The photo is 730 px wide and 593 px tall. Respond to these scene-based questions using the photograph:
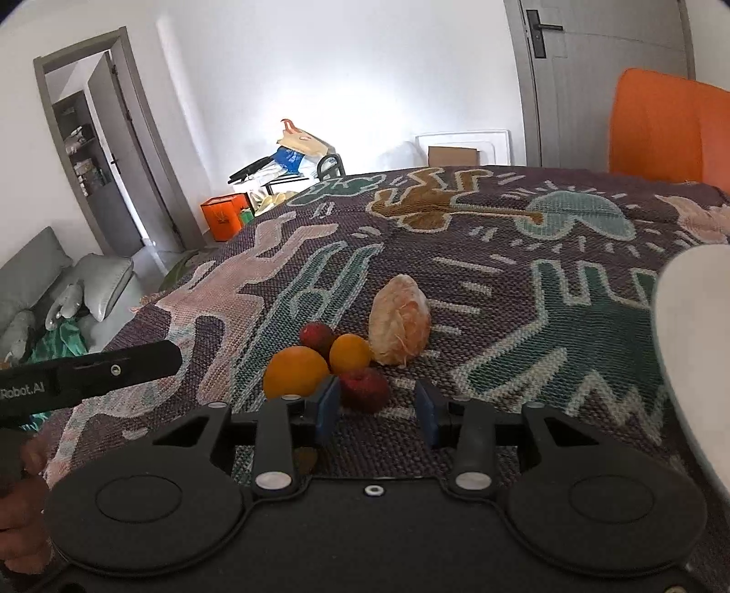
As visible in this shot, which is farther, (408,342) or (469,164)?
(469,164)

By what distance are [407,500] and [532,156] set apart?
5.442 feet

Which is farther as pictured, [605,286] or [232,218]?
[232,218]

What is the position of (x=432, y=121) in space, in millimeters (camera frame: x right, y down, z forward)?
(284, -875, 1472)

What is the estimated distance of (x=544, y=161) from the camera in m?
1.346

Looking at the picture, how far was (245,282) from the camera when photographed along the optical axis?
1.001 ft

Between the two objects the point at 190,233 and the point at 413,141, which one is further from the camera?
the point at 190,233

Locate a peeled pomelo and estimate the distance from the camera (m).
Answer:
(399,326), 0.190 m

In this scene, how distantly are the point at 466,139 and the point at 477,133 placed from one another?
0.060 meters

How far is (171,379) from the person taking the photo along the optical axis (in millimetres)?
217

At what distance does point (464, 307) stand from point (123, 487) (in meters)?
0.199

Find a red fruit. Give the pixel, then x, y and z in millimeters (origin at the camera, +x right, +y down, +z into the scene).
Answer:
[316, 336], at (-33, 20, 191)

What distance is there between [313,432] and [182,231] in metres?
2.991

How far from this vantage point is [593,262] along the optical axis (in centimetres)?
21.3

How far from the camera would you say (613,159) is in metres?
0.438

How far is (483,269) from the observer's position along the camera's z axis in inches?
9.10

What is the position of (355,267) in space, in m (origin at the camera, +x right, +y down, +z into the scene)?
(-0.015, -0.028, 0.274)

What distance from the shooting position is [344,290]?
252mm

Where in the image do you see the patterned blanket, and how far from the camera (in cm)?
(502, 256), 24.4 cm

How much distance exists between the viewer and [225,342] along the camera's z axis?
23.8cm
